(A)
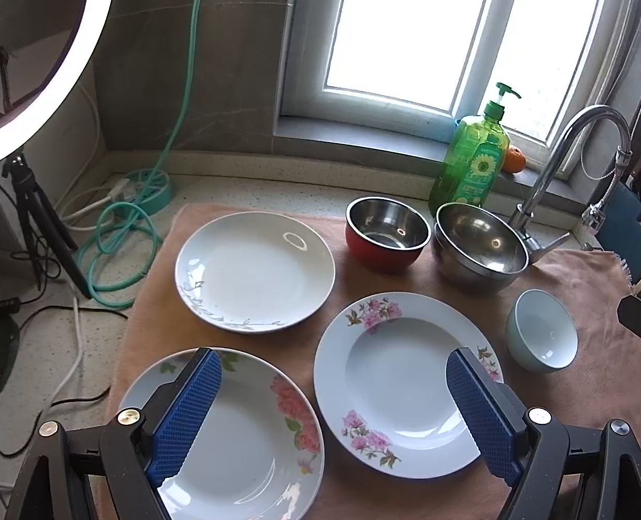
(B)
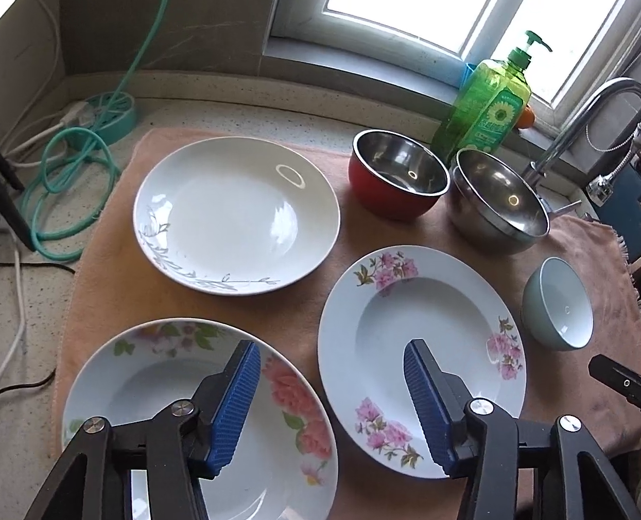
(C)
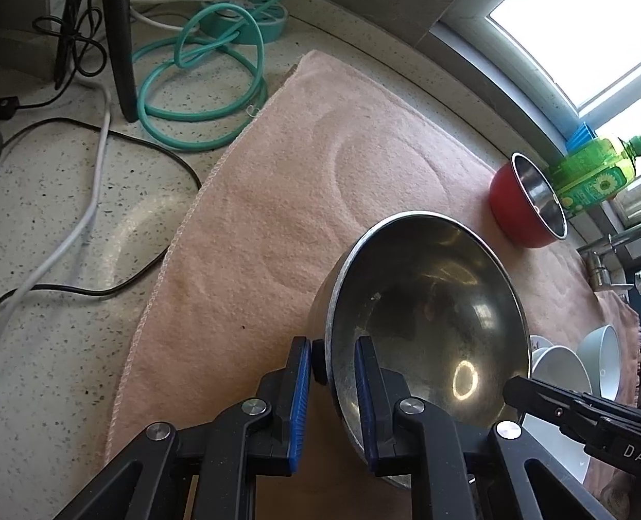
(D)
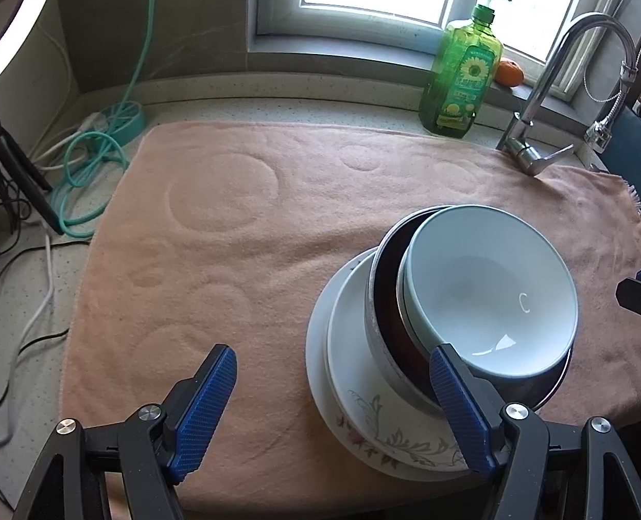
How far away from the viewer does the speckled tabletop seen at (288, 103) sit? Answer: Approximately 19.4 in
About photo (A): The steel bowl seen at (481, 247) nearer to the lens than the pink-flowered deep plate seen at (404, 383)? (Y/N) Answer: N
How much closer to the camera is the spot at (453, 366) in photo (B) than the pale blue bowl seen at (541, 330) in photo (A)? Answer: 3.2 in
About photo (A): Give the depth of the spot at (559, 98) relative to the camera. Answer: Approximately 22.9 in
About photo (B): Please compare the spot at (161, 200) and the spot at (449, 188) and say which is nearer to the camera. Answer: The spot at (161, 200)
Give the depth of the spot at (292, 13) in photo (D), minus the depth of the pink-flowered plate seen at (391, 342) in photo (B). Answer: 8.6 in
